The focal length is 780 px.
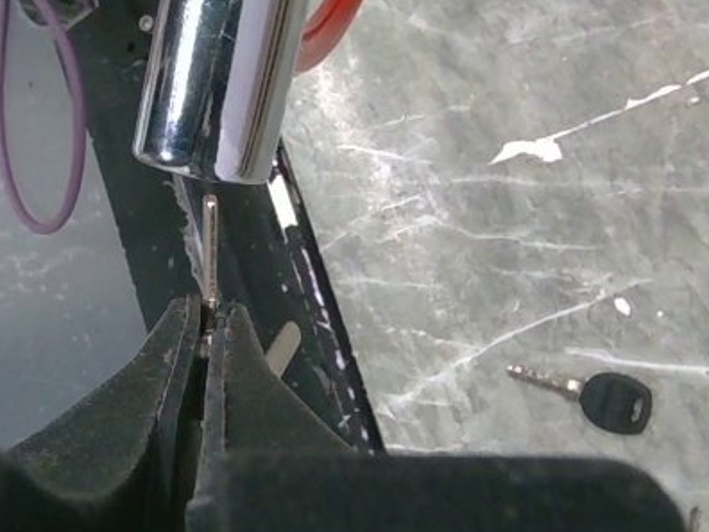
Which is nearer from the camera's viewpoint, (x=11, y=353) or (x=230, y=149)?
(x=230, y=149)

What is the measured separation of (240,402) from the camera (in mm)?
92

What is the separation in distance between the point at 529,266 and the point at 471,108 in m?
0.083

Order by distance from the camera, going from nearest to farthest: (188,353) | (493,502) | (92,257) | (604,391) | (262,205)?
(493,502)
(188,353)
(604,391)
(262,205)
(92,257)

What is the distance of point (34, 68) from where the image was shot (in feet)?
1.640

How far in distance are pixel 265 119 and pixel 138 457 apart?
6.9 centimetres

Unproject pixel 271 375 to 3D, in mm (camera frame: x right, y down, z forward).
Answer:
(-11, 14, 102)

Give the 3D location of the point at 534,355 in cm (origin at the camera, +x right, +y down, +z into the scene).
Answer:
(8.4, 4.2, 39.2)

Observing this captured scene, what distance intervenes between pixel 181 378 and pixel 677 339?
31.6 cm

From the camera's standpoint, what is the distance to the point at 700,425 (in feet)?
1.209

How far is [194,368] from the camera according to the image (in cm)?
10.5

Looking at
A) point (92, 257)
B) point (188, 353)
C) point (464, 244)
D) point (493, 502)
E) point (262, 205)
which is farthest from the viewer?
point (92, 257)

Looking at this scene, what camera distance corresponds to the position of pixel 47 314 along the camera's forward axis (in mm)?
501

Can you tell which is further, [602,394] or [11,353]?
[11,353]

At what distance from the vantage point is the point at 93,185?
484mm

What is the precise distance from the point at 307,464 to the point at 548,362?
0.370m

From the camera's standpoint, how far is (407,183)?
41.2 cm

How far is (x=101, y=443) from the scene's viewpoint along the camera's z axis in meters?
0.077

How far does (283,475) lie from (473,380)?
14.86 inches

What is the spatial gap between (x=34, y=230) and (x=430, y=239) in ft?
0.893

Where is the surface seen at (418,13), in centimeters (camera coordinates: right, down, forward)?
(3.2, -13.2, 40.7)

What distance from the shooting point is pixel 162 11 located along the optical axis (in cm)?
12.4

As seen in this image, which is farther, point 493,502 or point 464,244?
point 464,244
